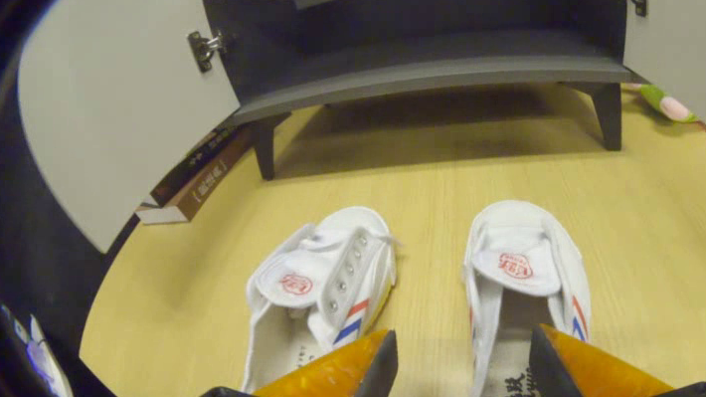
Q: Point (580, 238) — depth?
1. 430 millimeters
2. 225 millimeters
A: 2
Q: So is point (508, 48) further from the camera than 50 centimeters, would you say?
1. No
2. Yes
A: 1
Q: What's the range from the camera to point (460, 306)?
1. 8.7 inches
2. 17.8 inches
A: 1
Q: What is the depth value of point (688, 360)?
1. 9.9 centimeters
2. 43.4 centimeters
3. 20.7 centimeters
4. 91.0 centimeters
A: 1
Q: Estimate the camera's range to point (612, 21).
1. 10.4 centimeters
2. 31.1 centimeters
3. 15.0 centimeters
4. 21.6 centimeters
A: 4
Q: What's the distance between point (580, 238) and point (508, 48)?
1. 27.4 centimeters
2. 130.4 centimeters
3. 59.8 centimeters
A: 1
